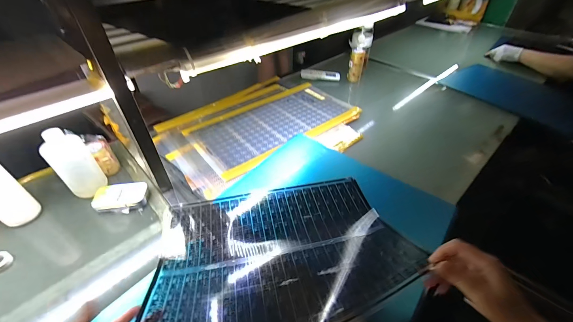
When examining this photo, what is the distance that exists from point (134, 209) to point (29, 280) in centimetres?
21.5

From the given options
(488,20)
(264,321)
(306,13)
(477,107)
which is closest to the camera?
(264,321)

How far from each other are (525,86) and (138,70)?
3.841 ft

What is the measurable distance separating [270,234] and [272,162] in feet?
0.73

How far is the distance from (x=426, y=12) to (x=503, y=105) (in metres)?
0.77

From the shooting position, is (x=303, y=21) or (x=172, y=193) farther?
(x=303, y=21)

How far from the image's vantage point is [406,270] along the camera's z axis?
0.39 meters

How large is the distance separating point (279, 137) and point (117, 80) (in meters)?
0.43

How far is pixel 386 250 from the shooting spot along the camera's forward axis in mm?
459

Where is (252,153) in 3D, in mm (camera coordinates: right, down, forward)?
(-93, -21, 727)

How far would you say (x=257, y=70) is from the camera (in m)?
1.73

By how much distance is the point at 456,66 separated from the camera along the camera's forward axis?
4.628 ft

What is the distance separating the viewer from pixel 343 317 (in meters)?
0.37

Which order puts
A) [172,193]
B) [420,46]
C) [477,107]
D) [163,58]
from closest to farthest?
[163,58]
[172,193]
[477,107]
[420,46]

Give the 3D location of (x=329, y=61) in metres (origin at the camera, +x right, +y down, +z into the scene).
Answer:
(0.211, -0.492, 1.298)

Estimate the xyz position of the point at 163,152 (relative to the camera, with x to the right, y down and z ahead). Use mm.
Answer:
(-342, -25, 729)

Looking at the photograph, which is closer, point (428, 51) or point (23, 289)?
point (23, 289)

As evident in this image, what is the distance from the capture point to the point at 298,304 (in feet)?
1.35

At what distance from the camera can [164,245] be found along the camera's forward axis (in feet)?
2.48

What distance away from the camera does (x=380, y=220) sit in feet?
1.82

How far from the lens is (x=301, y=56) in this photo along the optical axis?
2.13 meters

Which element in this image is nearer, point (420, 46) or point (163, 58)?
point (163, 58)

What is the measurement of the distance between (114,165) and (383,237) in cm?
65.5
